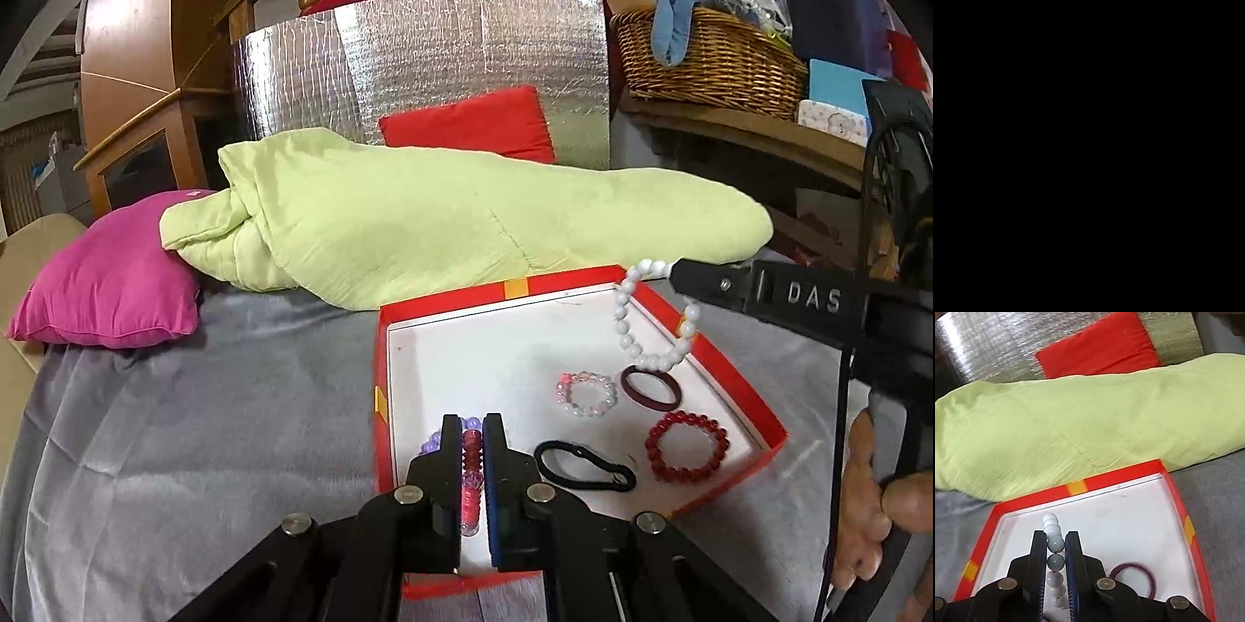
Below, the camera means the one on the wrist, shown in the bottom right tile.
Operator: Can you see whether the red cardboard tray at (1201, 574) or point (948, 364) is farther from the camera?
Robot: point (948, 364)
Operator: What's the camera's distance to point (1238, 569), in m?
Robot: roughly 0.181 meters
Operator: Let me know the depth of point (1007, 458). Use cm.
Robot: roughly 38.1 centimeters
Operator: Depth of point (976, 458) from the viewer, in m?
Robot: roughly 0.382 meters
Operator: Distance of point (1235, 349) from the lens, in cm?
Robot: roughly 76.9 centimeters
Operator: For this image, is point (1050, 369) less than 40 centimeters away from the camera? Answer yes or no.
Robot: no
